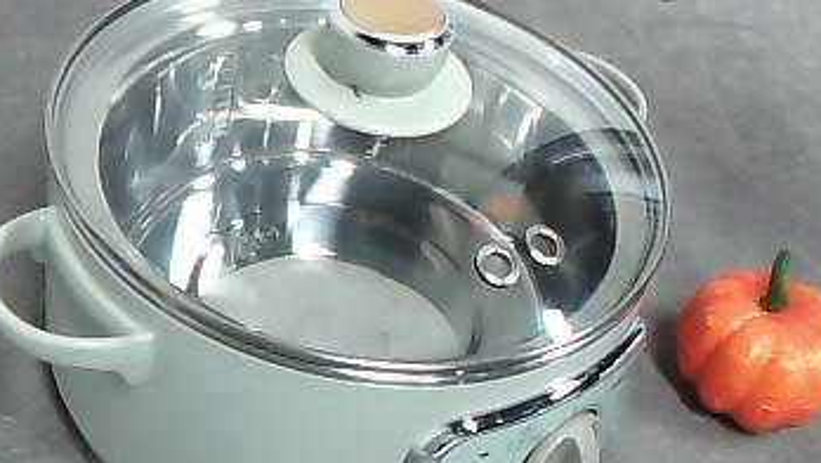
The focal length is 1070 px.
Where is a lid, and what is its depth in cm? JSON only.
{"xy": [352, 173], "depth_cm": 50.1}
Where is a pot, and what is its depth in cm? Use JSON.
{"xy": [347, 232], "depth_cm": 52.6}
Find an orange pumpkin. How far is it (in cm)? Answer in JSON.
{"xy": [767, 350], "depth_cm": 49.7}
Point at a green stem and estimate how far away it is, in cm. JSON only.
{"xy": [777, 298], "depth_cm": 51.1}
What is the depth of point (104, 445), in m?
0.42
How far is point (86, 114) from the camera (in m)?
0.41
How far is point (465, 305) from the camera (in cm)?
50.7
